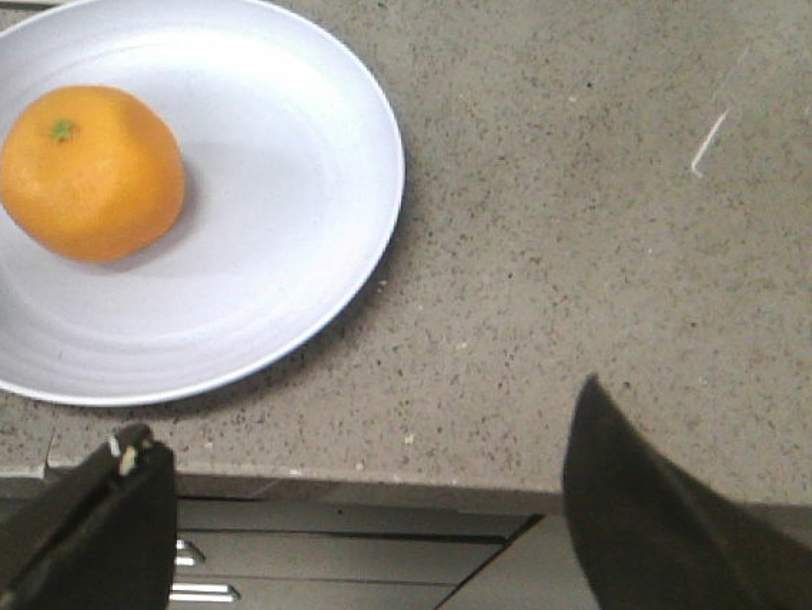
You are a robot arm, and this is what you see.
**Is the plate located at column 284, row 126 further left than the gripper is? Write 1 for yes and 0 for no.**
1

**Would a 300 mm advance of the TCP along its approach vector fall short of the orange? Write 1 for yes and 0 for no.**
0

**Determine the axial distance between the fingertips and the plate. (in mm)**
The remaining forward travel before the fingers are even with the plate is 261 mm.

**alignment move for the orange (mm)?**
The gripper is lined up with the orange once it moves 105 mm left and 13 mm up.

